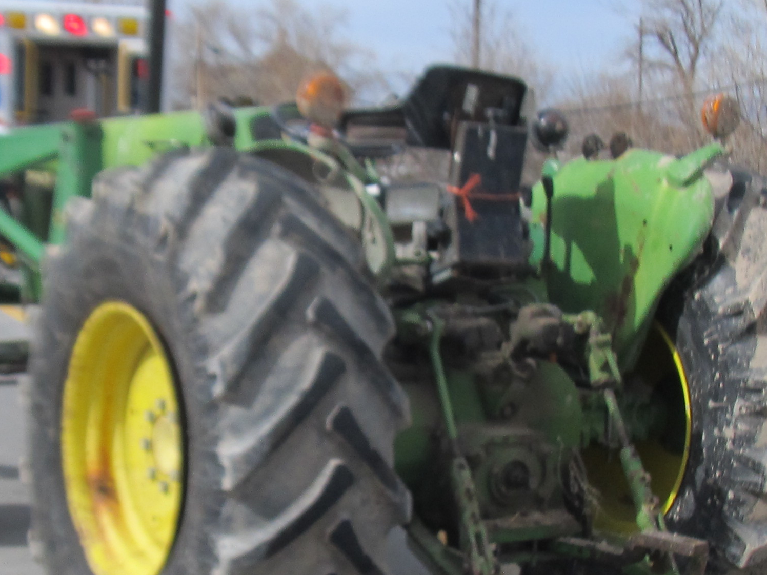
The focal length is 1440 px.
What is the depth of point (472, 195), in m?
4.09
